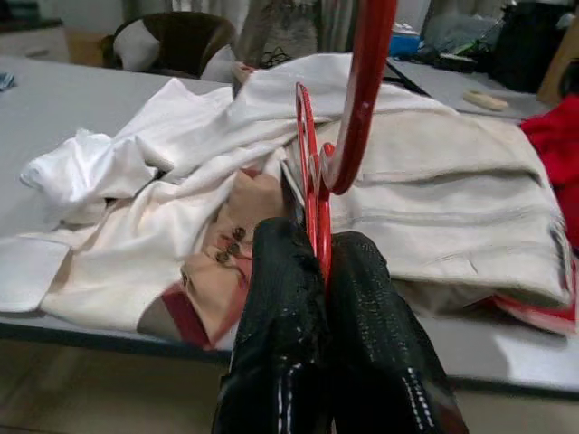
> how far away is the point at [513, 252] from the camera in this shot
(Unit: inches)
9.4 inches.
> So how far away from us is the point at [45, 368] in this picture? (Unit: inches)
33.4 inches.
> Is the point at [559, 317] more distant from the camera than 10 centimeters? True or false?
True.
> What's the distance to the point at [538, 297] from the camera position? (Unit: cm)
22.8 centimeters.
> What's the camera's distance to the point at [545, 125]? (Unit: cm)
39.5 centimeters.
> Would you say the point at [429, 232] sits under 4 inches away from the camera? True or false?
False.
